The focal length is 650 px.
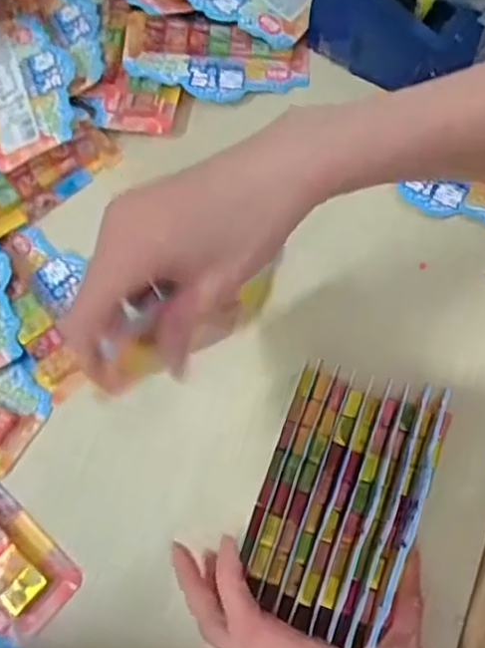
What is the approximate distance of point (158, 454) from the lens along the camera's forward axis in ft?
1.424

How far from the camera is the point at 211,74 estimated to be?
509 millimetres

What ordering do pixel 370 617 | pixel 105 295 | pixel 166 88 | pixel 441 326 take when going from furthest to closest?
1. pixel 166 88
2. pixel 441 326
3. pixel 370 617
4. pixel 105 295

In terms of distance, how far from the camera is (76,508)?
1.361ft

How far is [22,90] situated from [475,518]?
0.444 meters

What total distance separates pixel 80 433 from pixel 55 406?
0.082 feet

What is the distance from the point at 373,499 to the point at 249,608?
0.092 m

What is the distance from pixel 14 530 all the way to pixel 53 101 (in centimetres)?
30.8

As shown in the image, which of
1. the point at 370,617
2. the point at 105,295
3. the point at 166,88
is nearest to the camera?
the point at 105,295

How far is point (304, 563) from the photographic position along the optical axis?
1.145 ft

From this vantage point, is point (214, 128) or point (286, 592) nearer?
point (286, 592)

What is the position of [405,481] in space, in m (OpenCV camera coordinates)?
(0.090, 0.086, 0.356)

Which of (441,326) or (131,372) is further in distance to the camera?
(441,326)

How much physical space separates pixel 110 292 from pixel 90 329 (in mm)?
22

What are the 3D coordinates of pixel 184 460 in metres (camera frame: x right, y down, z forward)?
(-0.038, 0.091, 0.433)

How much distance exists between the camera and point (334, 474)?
364mm

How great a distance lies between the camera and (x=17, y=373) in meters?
0.441

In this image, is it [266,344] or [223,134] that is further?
[223,134]

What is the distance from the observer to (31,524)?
0.406m

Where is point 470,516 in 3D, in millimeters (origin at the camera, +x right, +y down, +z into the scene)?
(136, 115, 385)

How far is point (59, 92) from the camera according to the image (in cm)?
49.4

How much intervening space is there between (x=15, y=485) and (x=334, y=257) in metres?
0.257

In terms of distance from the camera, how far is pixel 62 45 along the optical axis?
0.520 metres
